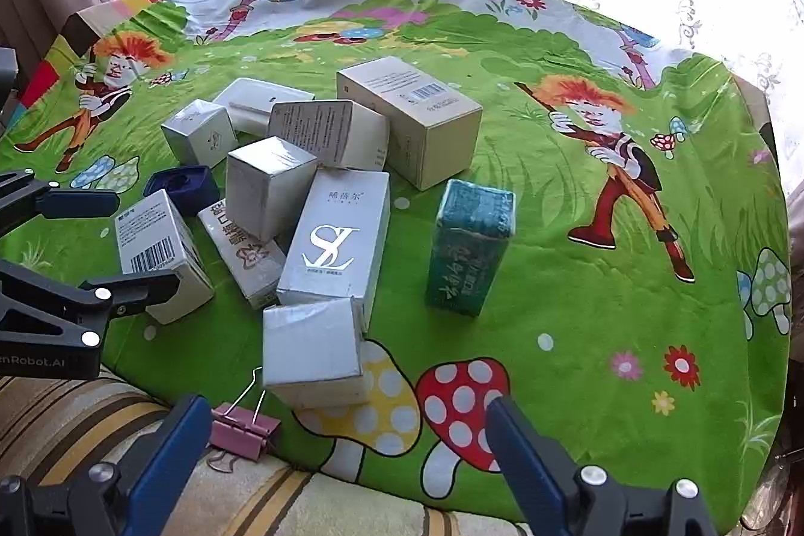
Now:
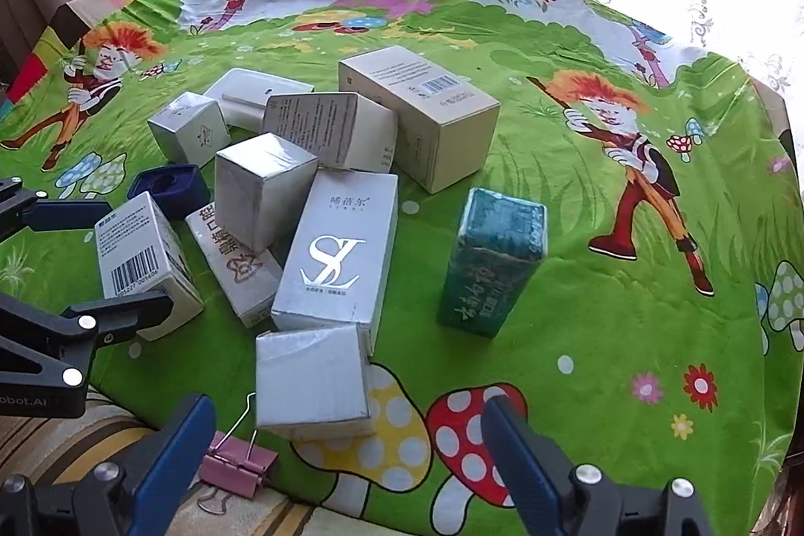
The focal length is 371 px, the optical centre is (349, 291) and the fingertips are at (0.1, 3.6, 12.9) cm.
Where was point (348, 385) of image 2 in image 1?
[343, 349]
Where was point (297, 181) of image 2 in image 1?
[300, 179]
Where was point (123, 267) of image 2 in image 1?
[142, 255]
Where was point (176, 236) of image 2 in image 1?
[189, 231]
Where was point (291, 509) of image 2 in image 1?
[291, 474]
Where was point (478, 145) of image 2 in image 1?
[464, 146]
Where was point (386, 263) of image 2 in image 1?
[378, 249]
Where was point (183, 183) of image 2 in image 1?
[195, 182]
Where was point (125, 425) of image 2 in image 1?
[136, 400]
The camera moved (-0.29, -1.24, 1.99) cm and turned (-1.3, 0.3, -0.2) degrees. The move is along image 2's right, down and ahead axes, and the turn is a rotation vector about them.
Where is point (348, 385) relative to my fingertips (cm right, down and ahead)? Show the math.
Same point in image 1: (343, 349)
Lens distortion: small
Without the rotation = (343, 349) rotated by (1.3, -0.3, 0.2) degrees = (341, 340)
Disparity in y = 340 - 385 = -45 px
Pixels from centre = 340 - 291 = 49 px
Depth = (focal length × move down - pixels from centre × move ahead) / disparity = (371 × (-1.24) - 49 × 1.99) / (-45) = (-460.04 - 97.51) / (-45) = -557.55 / (-45) = 12.4 cm
Right of the camera = (x - centre x) × depth / focal length = (348 - 349) × 12.4 / 371 = 0.0 cm
Down from the camera = (y - centre y) × depth / focal length = (385 - 291) × 12.4 / 371 = 3.1 cm
Offset = (right, down, depth) - fingertips = (0.0, 3.1, 12.4) - (0.1, 3.6, 12.9) = (-0.1, -0.5, -0.5) cm
Would closing now pinch that exact spot? yes
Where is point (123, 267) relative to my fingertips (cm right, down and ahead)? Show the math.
Same point in image 1: (142, 255)
Lens distortion: too large to triangulate
Depth by eye ≈ 15.7 cm
Right of the camera ≈ -11.1 cm
Down from the camera ≈ -1.2 cm
Offset = (right, down, depth) - fingertips = (-11.1, -1.2, 15.7) - (0.1, 3.6, 12.9) = (-11.2, -4.8, 2.8) cm
Would closing now pinch that exact spot? no
